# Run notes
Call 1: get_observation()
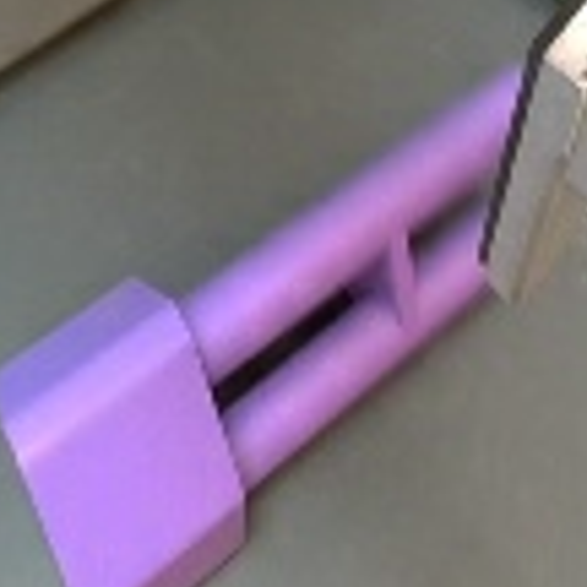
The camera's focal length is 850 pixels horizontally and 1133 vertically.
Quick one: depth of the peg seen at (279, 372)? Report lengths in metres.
about 0.216 m
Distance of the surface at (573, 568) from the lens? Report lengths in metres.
about 0.219 m
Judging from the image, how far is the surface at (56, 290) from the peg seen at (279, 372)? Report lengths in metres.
about 0.071 m
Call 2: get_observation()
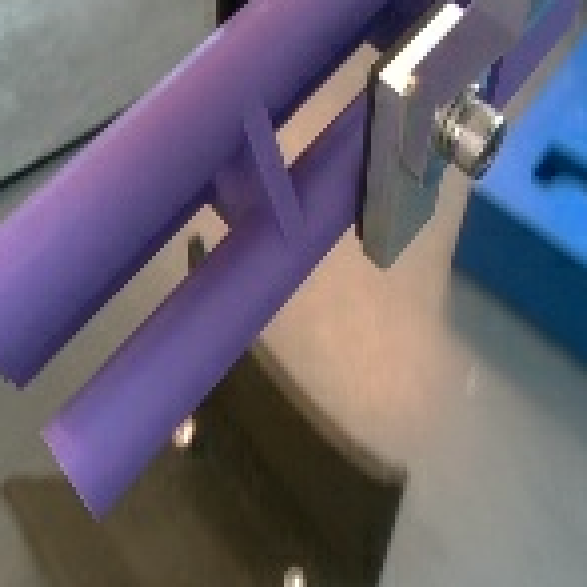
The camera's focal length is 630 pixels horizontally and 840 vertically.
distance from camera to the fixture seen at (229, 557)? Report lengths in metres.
about 0.272 m
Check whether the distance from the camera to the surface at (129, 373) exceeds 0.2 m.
nope
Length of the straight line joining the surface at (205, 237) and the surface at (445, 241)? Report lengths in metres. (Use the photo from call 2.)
about 0.148 m
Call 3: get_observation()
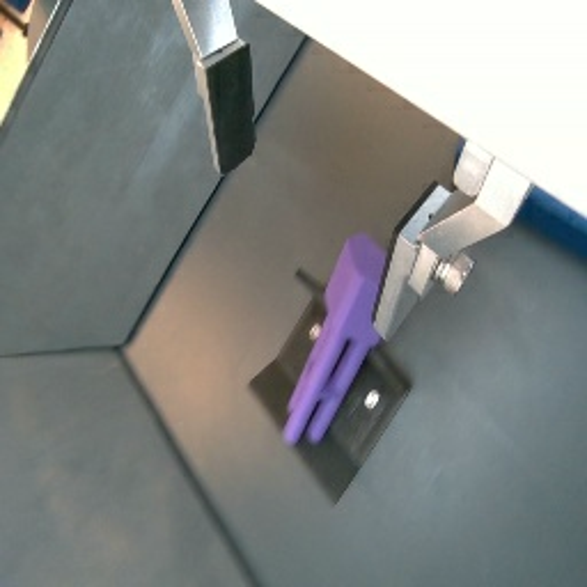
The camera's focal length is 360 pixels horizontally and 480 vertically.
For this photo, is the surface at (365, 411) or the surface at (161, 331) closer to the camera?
the surface at (365, 411)
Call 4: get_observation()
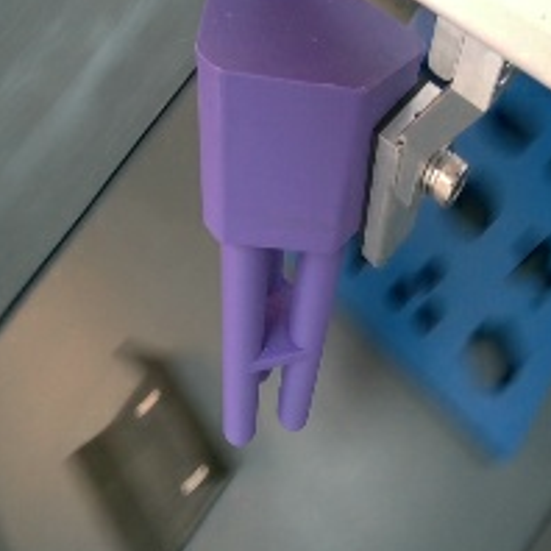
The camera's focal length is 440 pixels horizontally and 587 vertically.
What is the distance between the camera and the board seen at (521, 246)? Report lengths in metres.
about 0.347 m
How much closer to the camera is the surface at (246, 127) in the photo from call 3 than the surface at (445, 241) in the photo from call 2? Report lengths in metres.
0.234 m
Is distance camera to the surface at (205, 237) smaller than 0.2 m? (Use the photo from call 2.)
nope
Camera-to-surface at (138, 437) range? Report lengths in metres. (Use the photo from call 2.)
about 0.105 m
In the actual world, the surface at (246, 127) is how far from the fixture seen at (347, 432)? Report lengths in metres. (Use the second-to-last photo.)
about 0.266 m
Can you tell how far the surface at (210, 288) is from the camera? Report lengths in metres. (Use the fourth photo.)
about 0.463 m
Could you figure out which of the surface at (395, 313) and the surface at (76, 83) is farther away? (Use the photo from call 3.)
the surface at (76, 83)
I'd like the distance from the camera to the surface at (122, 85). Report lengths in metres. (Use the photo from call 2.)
about 0.428 m
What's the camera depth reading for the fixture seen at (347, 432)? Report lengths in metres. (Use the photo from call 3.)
about 0.353 m
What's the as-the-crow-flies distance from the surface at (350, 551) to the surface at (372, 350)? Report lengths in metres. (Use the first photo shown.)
about 0.038 m
